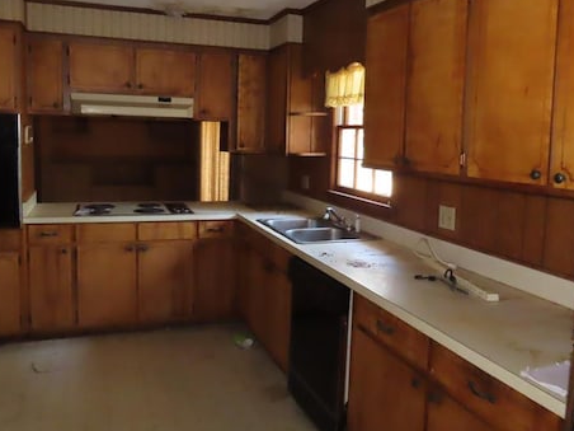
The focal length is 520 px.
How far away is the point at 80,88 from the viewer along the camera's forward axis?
147 inches

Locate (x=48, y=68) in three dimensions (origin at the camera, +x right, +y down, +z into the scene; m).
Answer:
(-1.74, -1.07, 3.65)

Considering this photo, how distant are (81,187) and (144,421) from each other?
315 cm

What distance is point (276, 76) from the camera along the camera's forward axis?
4.06 meters

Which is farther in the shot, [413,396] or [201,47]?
[201,47]

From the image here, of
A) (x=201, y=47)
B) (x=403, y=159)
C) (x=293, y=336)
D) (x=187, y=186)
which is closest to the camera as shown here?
(x=403, y=159)

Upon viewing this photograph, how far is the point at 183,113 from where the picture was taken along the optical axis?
3.99 m

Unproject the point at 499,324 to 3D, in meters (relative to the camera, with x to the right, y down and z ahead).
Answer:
(0.70, 0.36, 1.75)

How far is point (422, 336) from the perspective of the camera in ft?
5.99

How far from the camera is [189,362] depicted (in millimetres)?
3383

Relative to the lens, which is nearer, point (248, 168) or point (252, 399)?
point (252, 399)

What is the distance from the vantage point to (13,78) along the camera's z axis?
3.31m

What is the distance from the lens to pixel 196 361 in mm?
3406

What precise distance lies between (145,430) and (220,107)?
2469 millimetres

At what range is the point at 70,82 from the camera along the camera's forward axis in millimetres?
3714

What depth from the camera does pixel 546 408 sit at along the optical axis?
1.34 metres

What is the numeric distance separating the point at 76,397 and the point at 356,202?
200 centimetres

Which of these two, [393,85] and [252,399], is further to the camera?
[252,399]

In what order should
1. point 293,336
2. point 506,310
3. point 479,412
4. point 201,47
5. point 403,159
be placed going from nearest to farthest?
point 479,412, point 506,310, point 403,159, point 293,336, point 201,47

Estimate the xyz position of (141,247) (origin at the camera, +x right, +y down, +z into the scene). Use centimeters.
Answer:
(-106, 23, 373)

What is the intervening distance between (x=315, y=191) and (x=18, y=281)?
2.19 m

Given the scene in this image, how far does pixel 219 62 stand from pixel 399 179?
6.41 ft

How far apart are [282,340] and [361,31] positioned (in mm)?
1913
